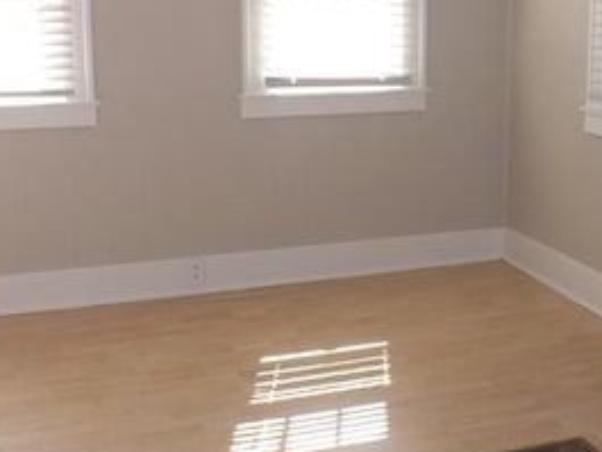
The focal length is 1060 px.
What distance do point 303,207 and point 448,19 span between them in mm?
1140

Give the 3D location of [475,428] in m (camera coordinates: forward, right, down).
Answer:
(3.49, 0.58, 0.66)

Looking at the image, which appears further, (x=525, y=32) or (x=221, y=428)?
(x=525, y=32)

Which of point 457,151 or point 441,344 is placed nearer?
point 441,344

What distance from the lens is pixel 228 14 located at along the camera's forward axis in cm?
472

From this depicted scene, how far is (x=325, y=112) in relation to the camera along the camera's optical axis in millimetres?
4941

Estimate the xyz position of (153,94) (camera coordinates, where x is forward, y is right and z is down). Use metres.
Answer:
(4.74, -0.64, -0.58)

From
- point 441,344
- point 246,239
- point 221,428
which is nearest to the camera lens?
point 221,428

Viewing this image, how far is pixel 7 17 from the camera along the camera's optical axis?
4508mm

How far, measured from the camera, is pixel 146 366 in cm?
411

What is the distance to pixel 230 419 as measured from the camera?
11.9 ft

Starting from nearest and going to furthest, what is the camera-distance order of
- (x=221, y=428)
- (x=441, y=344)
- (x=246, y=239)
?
(x=221, y=428), (x=441, y=344), (x=246, y=239)

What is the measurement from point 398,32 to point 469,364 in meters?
1.73

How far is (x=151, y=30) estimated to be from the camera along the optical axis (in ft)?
15.3

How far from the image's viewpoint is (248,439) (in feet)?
11.4

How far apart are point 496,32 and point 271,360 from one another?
2.03 metres

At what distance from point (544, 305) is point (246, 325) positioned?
4.28ft

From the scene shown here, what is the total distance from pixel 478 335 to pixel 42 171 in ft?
6.49

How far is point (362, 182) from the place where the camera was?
200 inches

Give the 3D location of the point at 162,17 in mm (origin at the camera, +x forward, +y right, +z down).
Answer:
(4660, -596, -911)

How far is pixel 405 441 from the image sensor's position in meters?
3.41

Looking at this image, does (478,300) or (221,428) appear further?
(478,300)

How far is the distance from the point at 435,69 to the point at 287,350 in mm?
1639
